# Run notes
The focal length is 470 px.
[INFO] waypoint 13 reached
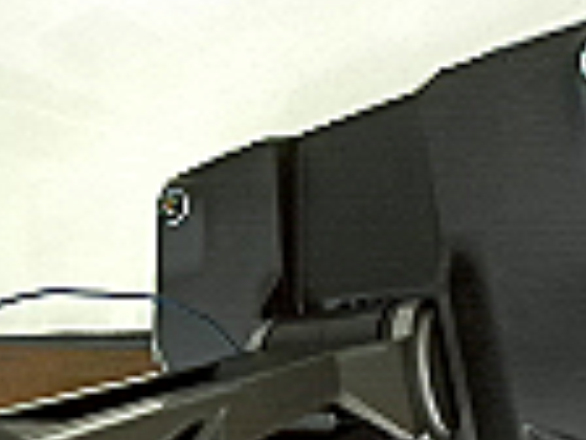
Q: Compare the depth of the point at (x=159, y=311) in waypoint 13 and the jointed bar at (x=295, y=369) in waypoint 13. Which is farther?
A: the point at (x=159, y=311) in waypoint 13
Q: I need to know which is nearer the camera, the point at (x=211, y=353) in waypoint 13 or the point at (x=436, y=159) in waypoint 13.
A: the point at (x=436, y=159) in waypoint 13
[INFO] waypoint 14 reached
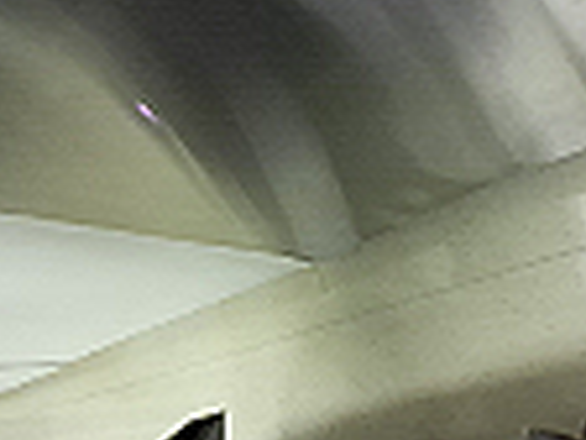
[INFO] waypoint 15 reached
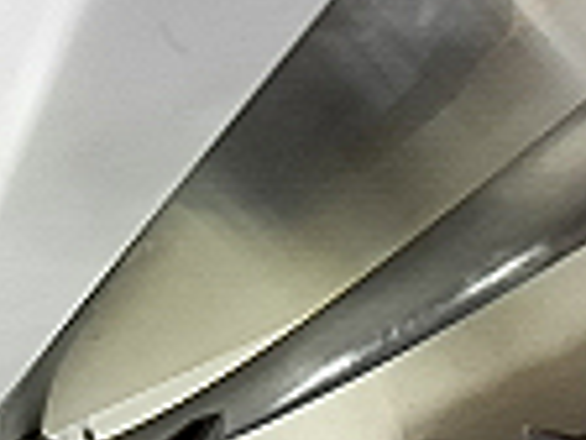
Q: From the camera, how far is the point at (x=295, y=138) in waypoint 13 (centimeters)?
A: 63.2cm
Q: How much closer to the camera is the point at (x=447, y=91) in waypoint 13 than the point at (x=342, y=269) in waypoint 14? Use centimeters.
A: 42.8cm
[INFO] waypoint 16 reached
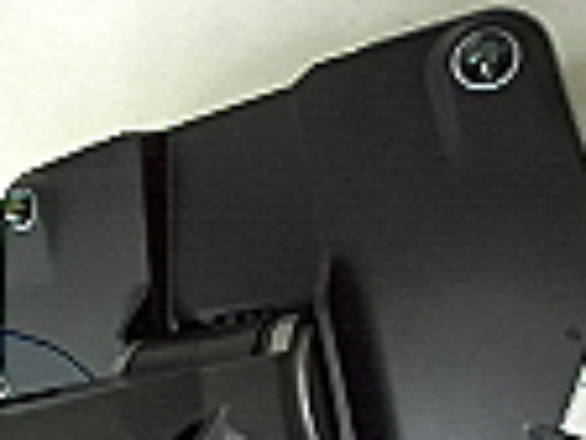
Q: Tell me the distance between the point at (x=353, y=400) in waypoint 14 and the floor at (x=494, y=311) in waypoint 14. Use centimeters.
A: 29.7cm
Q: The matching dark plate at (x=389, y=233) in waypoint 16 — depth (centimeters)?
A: 40.7cm
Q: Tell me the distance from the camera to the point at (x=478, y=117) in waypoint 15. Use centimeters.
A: 15.7cm
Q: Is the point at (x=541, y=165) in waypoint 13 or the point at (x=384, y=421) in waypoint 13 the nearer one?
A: the point at (x=384, y=421) in waypoint 13
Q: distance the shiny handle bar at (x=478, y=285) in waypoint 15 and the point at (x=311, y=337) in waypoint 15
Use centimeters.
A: 5.6cm
